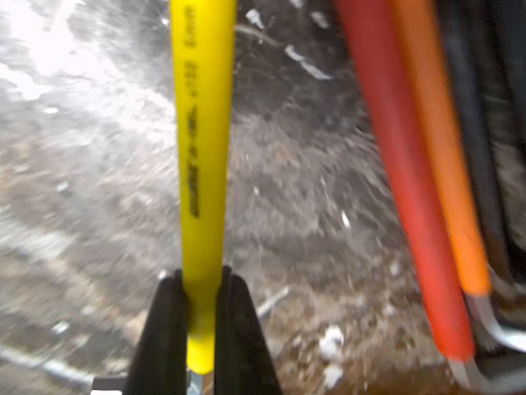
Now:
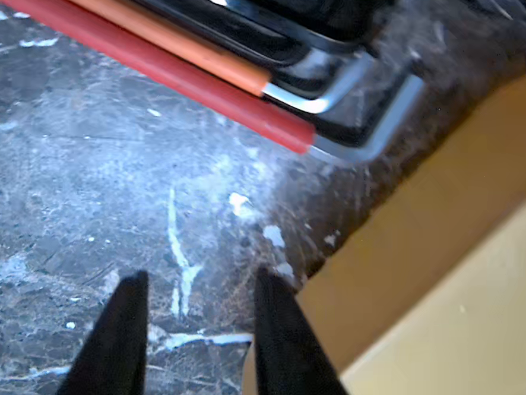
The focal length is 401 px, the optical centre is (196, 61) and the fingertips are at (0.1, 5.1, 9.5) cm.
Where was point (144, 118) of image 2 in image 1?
[330, 217]
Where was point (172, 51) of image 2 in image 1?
[442, 201]
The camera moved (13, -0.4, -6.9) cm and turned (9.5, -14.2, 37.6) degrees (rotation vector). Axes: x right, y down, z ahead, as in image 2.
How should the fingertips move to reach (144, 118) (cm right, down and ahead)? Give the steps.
In image 1: (330, 217)
Lens distortion: small
Corrected for the turn = (330, 217) rotated by (-9.5, 14.2, -37.6) degrees = (573, 145)
Disparity in x = 573 - 144 = 429 px
Pixels from centre = 573 - 196 = 377 px
Depth = (focal length · move right - pixels from centre · move ahead) / disparity = (401 · 13 - 377 · (-6.9)) / 429 = (5213 - (-2601.3)) / 429 = 7814.3 / 429 = 18.2 cm
Right of the camera ≈ -2.3 cm
Down from the camera ≈ 2.4 cm
Offset = (right, down, depth) - fingertips = (-2.3, 2.4, 18.2) - (0.1, 5.1, 9.5) = (-2.4, -2.7, 8.7) cm
Between the fingers? no
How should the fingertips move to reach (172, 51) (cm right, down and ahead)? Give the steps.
In image 1: (442, 201)
Lens distortion: small
Corrected for the turn = (442, 201) rotated by (-9.5, 14.2, -37.6) degrees = (691, 43)
Disparity in x = 691 - 172 = 519 px
Pixels from centre = 691 - 196 = 495 px
Depth = (focal length · move right - pixels from centre · move ahead) / disparity = (401 · 13 - 495 · (-6.9)) / 519 = (5213 - (-3415.5)) / 519 = 8628.5 / 519 = 16.6 cm
Right of the camera = (x - centre x) · depth / focal length = (172 - 196) · 16.6 / 401 = -1.0 cm
Down from the camera = (y - centre y) · depth / focal length = (51 - 61) · 16.6 / 401 = -0.4 cm
Offset = (right, down, depth) - fingertips = (-1.0, -0.4, 16.6) - (0.1, 5.1, 9.5) = (-1.1, -5.5, 7.1) cm
Between the fingers? no
